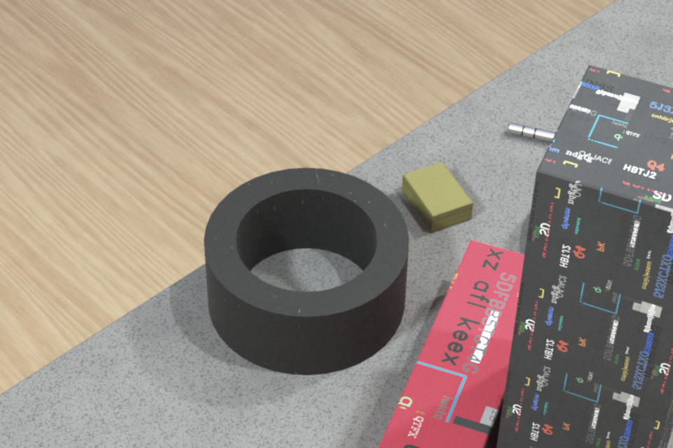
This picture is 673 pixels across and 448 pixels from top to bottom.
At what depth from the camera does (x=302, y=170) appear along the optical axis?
0.902 meters

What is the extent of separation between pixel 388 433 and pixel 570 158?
0.200 m

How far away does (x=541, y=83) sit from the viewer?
3.378ft

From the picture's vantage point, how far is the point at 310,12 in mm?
2505

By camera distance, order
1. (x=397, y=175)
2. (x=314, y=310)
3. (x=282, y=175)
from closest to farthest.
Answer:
(x=314, y=310)
(x=282, y=175)
(x=397, y=175)

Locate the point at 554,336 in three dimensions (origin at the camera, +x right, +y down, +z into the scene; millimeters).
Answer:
(96, 50, 710)

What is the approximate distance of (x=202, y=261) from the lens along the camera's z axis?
2137 mm

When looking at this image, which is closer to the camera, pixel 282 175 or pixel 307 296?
pixel 307 296

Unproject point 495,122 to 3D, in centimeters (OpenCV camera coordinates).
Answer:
(9.9, -6.3, 100.4)

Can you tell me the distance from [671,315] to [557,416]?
98mm

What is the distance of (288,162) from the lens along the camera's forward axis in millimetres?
2270

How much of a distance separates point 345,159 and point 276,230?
137.1 centimetres

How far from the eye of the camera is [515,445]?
2.540ft

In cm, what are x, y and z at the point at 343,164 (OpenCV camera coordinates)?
(1.0, -8.4, 227.0)

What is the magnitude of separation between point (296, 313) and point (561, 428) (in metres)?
0.156

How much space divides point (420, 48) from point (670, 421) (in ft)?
5.615

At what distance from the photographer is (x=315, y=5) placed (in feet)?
8.259

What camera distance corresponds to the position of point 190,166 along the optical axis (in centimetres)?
226.2

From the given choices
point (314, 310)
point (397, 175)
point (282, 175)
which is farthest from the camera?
point (397, 175)

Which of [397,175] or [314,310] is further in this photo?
[397,175]

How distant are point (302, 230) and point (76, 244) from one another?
50.48 inches

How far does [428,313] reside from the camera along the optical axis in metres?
0.894

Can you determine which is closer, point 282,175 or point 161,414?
point 161,414
